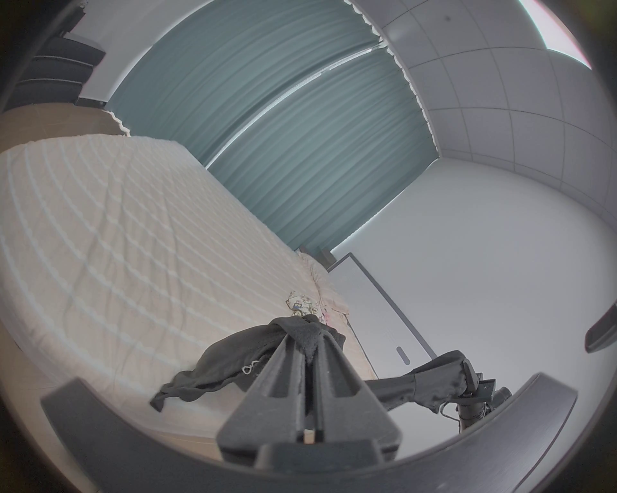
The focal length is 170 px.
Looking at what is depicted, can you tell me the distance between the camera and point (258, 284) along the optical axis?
74.7 centimetres

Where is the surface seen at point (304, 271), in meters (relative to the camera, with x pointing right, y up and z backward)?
(-0.027, -0.217, -1.457)

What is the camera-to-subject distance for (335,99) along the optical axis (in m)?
1.380

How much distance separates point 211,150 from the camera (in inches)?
53.19

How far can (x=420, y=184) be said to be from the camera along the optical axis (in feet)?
6.366

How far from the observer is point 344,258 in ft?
6.559

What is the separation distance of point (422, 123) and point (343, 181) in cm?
148.8

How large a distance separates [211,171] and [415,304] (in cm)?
222.9

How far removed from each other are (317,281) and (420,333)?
36.59 inches

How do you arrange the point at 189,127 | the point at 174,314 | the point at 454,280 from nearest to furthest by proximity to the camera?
the point at 174,314 < the point at 454,280 < the point at 189,127

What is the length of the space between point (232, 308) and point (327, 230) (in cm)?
176.5

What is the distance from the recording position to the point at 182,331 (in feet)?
0.995

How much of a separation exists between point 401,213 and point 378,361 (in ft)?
5.364

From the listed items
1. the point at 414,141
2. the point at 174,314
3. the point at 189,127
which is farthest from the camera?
the point at 414,141

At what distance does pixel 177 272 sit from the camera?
40.2 cm

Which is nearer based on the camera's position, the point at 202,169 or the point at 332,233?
the point at 202,169

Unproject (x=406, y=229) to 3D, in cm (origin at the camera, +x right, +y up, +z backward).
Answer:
(109.9, 18.9, -167.5)

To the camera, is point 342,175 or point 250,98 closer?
point 250,98

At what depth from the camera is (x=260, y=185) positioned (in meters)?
1.665

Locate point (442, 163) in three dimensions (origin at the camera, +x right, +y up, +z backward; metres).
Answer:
(1.952, 1.200, -1.855)

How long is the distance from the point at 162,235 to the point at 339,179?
1.797 metres

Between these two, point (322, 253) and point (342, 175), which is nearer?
point (342, 175)

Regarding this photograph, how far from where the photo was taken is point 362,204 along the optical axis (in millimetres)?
2071
